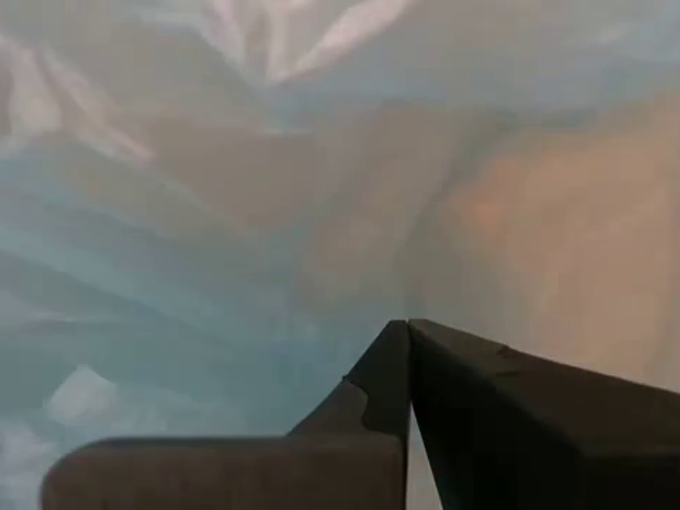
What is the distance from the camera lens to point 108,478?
1.49 inches

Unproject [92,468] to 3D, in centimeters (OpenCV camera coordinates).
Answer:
(-2.0, 1.7, 3.8)

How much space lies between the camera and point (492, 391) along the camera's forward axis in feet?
0.203

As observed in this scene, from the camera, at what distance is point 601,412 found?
0.164 ft

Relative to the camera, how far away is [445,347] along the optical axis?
0.272ft

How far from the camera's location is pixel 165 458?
0.129 feet

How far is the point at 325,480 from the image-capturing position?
36 mm

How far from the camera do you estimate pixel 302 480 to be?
0.037m

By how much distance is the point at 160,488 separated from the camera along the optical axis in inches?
1.48

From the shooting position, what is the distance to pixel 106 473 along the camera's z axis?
3.8 centimetres
